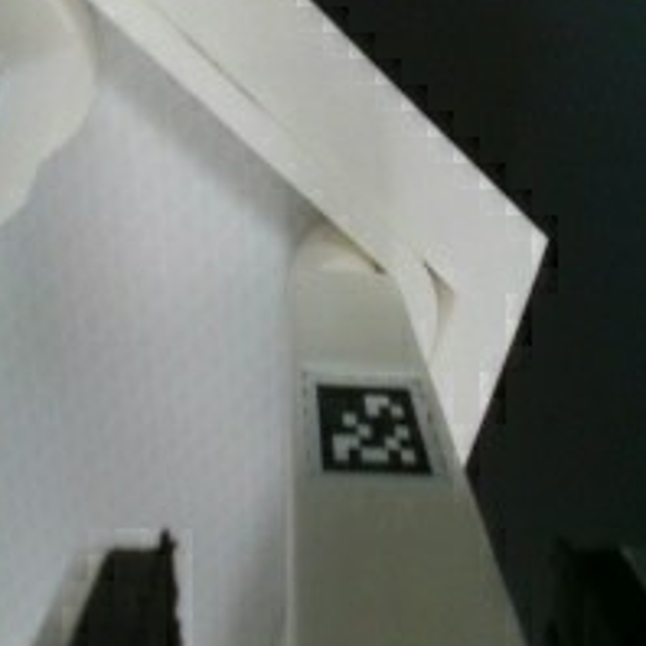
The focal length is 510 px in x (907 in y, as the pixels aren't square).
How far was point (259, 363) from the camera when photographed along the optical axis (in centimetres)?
18.1

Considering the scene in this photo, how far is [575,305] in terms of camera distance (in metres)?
0.184

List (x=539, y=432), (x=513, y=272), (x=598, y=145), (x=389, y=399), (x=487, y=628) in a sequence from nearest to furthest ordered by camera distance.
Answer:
(x=487, y=628), (x=389, y=399), (x=513, y=272), (x=598, y=145), (x=539, y=432)

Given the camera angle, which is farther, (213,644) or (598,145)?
(213,644)

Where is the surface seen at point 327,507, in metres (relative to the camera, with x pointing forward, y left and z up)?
(0.086, -0.001, -0.017)

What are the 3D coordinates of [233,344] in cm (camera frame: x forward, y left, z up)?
(17.9, 3.1, -0.4)

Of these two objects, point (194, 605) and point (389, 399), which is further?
point (194, 605)

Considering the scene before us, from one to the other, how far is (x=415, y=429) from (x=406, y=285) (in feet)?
0.170

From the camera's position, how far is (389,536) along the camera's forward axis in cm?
8.2

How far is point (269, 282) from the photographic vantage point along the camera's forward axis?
17.5 centimetres

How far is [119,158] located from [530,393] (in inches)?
5.92

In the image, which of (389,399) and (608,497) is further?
(608,497)

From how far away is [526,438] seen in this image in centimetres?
19.4

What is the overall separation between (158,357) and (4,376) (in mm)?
52

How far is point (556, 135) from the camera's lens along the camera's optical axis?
0.172m

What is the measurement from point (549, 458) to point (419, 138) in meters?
0.100

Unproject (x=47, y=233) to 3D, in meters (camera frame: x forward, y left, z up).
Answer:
(0.169, 0.089, 0.016)

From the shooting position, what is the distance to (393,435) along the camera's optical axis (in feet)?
0.322

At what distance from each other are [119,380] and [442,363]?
0.109 m

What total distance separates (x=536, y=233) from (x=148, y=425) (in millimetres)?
133

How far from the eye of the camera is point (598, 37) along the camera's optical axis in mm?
167

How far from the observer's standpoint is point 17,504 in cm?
18.7

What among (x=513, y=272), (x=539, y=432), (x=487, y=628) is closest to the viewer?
(x=487, y=628)
